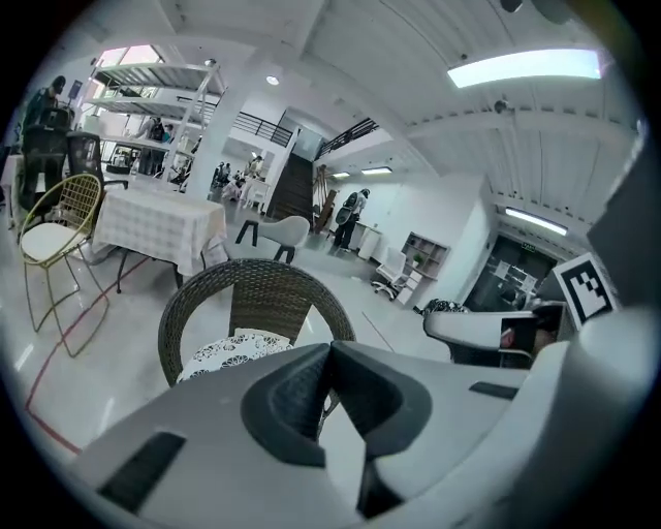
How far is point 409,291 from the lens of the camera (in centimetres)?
235.1

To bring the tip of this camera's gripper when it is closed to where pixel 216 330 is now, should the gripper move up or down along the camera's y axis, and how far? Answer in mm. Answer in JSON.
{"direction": "down", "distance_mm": 374}

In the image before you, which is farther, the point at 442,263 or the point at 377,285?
the point at 377,285

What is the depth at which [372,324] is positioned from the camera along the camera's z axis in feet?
5.42

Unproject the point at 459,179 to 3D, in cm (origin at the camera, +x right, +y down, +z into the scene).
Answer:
(243.9, -155.8, 222.5)

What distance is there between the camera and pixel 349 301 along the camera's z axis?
1984mm

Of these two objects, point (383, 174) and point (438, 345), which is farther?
point (383, 174)

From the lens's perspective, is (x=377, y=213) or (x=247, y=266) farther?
(x=377, y=213)

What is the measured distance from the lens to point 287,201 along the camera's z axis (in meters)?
4.54

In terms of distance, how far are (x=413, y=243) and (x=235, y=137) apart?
7697 mm

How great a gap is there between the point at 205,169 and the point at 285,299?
190.2 centimetres

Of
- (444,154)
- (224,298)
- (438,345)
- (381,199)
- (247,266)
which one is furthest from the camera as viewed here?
(381,199)

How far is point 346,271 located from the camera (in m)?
2.84

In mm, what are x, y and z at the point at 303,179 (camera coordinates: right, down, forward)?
(-1003, -3163, 5508)

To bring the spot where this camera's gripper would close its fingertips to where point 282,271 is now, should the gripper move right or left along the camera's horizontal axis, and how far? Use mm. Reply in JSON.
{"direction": "left", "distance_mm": 166}

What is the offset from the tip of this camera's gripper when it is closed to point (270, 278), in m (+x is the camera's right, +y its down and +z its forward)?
(-0.205, 0.002, 0.386)

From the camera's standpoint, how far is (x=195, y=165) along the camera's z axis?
1236 mm

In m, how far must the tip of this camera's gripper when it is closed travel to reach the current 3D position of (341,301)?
1.84

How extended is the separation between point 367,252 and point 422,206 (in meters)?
1.59

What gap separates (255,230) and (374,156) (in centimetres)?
384.6

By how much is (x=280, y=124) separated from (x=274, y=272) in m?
9.00

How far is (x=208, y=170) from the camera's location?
1.37m

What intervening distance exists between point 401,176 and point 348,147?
1.66 m

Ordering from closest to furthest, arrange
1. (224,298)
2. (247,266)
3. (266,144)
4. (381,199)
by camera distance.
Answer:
(247,266), (224,298), (381,199), (266,144)

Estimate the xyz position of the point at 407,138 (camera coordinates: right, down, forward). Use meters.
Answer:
(1.281, -2.023, 2.008)

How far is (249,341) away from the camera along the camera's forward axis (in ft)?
1.53

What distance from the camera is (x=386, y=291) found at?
111.20 inches
